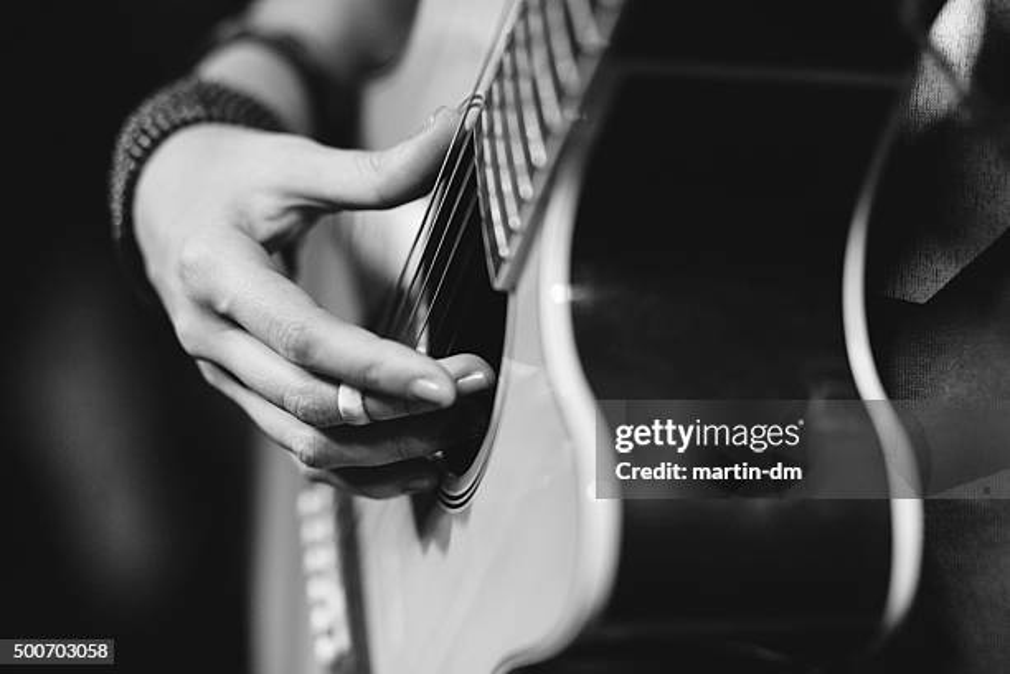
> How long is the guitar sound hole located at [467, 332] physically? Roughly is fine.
Around 4 in, longest side.
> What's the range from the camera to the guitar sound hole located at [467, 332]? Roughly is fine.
It's roughly 22 in from the lens.
